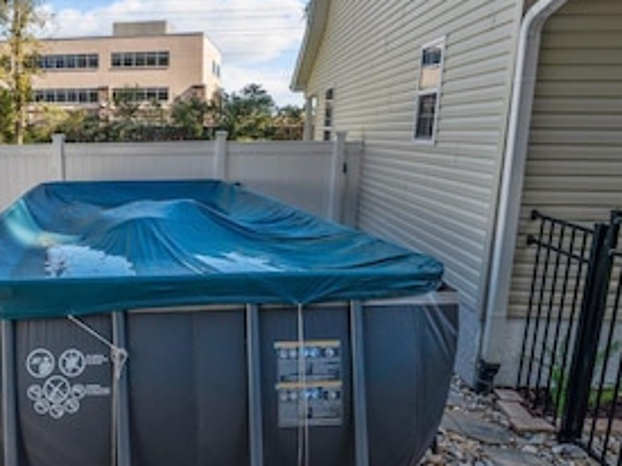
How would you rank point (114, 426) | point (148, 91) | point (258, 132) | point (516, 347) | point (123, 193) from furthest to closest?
point (148, 91), point (258, 132), point (123, 193), point (516, 347), point (114, 426)

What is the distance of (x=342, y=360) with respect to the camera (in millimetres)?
2398

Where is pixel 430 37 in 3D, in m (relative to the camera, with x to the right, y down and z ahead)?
(0.95, -1.71, 5.65)

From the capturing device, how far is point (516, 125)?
4221 mm

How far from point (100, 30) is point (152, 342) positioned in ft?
107

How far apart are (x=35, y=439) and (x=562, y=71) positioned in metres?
3.86

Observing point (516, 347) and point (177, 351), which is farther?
point (516, 347)

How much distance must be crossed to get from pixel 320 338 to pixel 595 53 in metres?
2.97

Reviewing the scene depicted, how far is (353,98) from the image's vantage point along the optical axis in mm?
8490

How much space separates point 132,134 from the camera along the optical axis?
49.3 ft

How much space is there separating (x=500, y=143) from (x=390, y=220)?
8.38ft

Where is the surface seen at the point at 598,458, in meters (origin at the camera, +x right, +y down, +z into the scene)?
(1.47, 1.24, 3.60)

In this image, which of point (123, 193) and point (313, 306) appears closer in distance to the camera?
point (313, 306)

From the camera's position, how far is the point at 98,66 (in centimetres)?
3023

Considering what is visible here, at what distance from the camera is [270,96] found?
19.3 metres

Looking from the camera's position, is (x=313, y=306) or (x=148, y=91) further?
(x=148, y=91)

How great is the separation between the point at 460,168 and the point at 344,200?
295 cm

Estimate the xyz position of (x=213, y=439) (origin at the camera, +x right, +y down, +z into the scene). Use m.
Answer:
(-0.40, 0.85, 2.28)

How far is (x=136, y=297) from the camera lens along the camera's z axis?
2065mm

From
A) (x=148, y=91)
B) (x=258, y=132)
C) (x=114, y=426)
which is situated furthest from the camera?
(x=148, y=91)

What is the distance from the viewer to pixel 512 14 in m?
4.25

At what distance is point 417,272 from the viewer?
8.31ft

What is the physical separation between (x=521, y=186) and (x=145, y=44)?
3022cm
